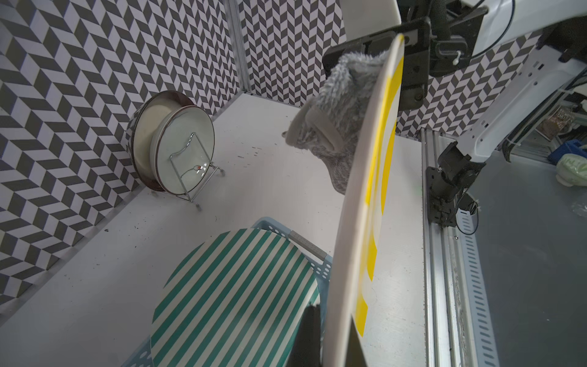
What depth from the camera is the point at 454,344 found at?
1.218 ft

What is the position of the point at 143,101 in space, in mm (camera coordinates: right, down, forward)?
(-387, -205, 485)

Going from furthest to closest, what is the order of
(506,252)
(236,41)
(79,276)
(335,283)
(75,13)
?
1. (236,41)
2. (506,252)
3. (79,276)
4. (75,13)
5. (335,283)

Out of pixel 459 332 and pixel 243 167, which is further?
pixel 243 167

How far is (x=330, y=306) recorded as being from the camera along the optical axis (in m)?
0.07

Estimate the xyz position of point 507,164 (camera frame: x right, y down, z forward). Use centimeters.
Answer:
(62.5, -8.8, 64.3)

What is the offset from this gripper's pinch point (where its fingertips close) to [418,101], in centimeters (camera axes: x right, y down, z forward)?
(11.6, -14.1, 12.0)

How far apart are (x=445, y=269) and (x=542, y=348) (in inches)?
7.41

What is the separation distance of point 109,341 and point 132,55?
20.54 inches

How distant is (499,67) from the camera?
0.54m

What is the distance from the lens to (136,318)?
367 millimetres

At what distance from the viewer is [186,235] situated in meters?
0.46

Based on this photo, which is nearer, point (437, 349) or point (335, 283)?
point (335, 283)

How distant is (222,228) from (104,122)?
318mm

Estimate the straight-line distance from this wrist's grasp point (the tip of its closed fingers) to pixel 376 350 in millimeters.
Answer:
356

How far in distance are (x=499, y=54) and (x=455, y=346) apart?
65.2cm

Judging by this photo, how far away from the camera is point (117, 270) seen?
16.17 inches

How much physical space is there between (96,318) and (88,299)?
0.04 metres

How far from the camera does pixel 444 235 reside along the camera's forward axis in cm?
49.0

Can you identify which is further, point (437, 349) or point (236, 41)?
point (236, 41)

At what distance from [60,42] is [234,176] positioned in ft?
1.17

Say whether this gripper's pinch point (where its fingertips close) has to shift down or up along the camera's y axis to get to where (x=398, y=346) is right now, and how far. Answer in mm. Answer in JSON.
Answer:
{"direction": "down", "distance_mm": 203}

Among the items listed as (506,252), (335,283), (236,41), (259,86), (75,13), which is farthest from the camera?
(259,86)

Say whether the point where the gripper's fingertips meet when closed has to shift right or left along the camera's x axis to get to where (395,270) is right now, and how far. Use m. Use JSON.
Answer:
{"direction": "right", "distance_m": 0.188}

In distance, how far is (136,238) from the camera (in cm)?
45.0

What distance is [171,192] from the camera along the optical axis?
423 mm

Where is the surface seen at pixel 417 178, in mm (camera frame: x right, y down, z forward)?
(317, -41, 591)
